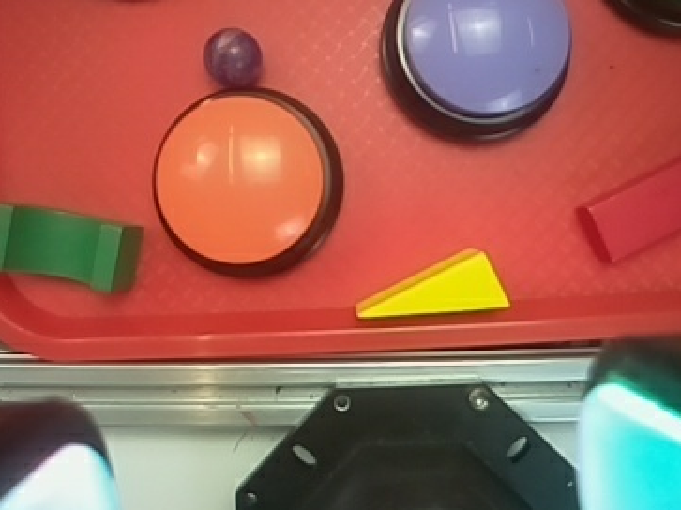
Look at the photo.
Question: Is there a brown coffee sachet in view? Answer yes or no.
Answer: no

Question: Let me know whether the purple ball is farther from the camera than 20 centimetres. Answer yes or no.
Answer: yes

Question: Report the depth value at the orange button. Give it in centimeters. Tell me briefly.
Answer: Looks like 25.7 centimetres.

Question: How far into the scene is the purple button, counting from the camera (centimeters)? Tell me briefly.
Answer: Approximately 25.4 centimetres.

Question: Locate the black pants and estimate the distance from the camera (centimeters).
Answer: The camera can't see the black pants from here.

